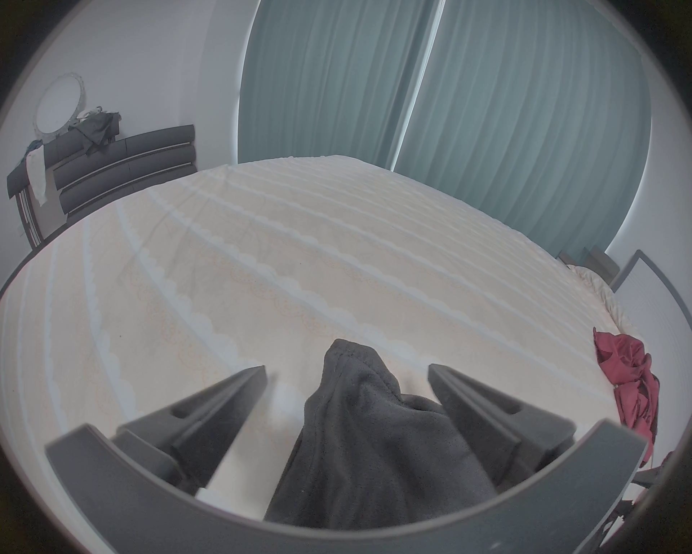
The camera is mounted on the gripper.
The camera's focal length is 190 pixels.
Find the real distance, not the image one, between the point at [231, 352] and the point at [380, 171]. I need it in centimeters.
88.1 centimeters

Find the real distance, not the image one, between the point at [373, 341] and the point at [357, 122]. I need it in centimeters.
142.1 centimeters

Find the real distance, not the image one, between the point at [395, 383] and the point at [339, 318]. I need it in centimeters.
6.7 centimeters

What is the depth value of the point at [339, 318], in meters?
0.153 meters

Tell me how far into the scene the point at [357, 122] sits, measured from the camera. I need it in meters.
1.046 meters

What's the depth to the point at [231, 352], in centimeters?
11.1 centimeters

